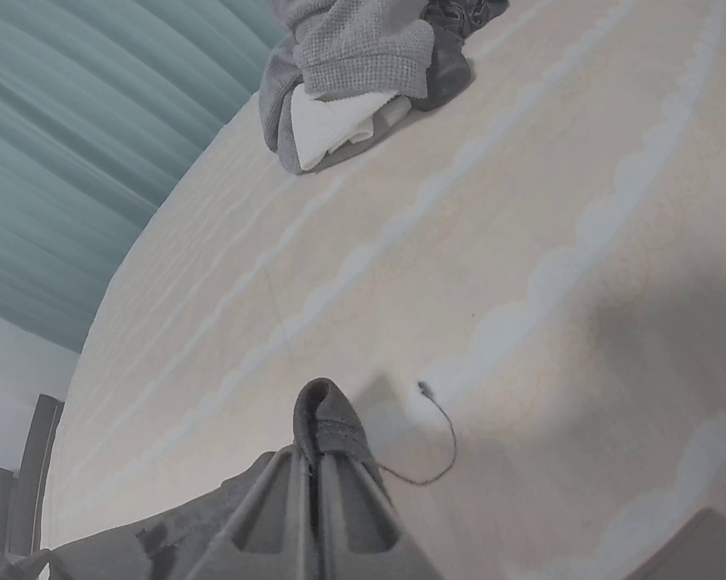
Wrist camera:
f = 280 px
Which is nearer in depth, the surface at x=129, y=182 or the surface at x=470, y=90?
the surface at x=470, y=90
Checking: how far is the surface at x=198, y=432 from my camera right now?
~159mm
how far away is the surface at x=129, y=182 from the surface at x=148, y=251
~905mm
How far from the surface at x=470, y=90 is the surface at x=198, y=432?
~299mm
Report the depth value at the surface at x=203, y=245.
~323mm
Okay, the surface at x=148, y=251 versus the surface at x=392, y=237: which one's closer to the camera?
the surface at x=392, y=237
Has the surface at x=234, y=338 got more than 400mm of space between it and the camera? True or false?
false
